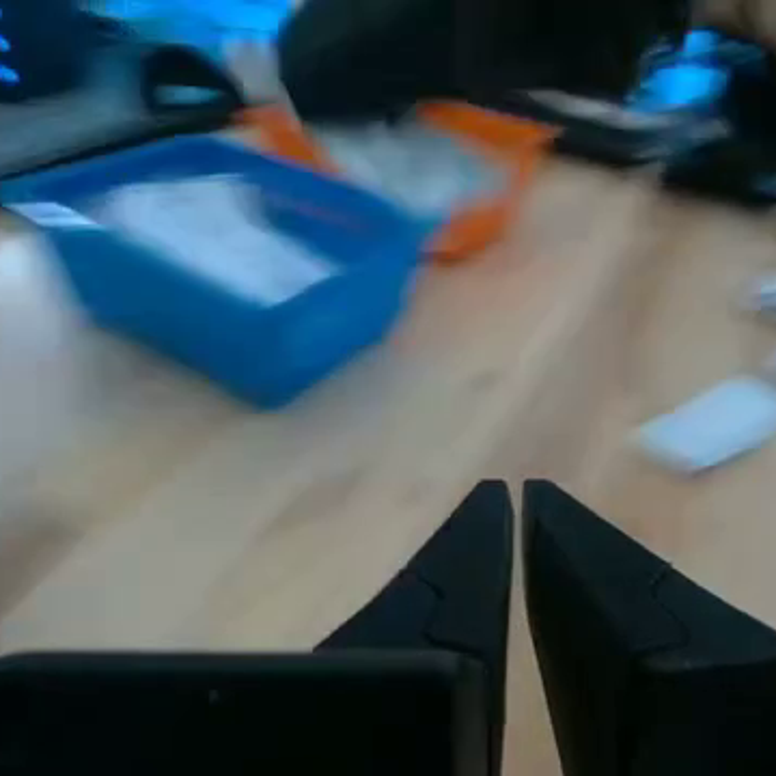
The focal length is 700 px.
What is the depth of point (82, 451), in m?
0.26
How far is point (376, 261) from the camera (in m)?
0.29
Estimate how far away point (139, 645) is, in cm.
20.0
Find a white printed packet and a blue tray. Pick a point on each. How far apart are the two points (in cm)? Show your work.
White printed packet: pixel (740, 412), depth: about 31.9 cm
Blue tray: pixel (266, 348), depth: about 26.0 cm
Difference in the image plane: about 20.3 cm
Depth difference = 31.9 - 26.0 = 5.9 cm
Distance = sqrt(difference in the image plane^2 + depth difference^2) = sqrt(20.3^2 + 5.9^2) = 21.1 cm
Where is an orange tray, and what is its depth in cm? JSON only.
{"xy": [462, 238], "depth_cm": 39.9}
